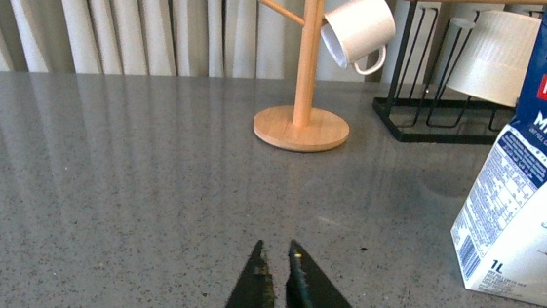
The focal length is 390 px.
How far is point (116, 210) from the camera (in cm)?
36.3
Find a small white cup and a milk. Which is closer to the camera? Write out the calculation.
Small white cup: pixel (359, 30), depth ≈ 43.4 cm
Milk: pixel (508, 208), depth ≈ 25.8 cm
Comparison: 25.8 < 43.4
Closer: milk
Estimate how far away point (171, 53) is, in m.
0.71
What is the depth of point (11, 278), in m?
0.28
